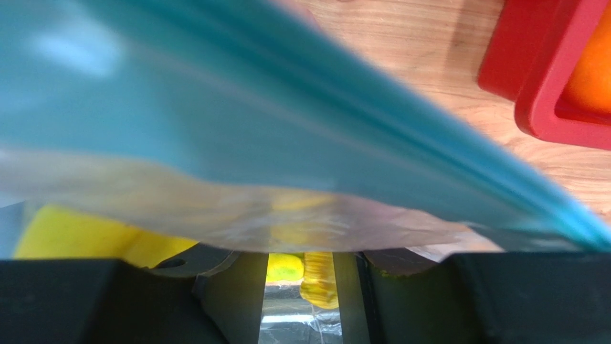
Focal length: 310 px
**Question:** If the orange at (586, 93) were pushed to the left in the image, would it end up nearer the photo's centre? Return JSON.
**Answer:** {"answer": "yes"}

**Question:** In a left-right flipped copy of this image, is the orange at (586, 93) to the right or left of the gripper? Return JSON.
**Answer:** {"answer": "left"}

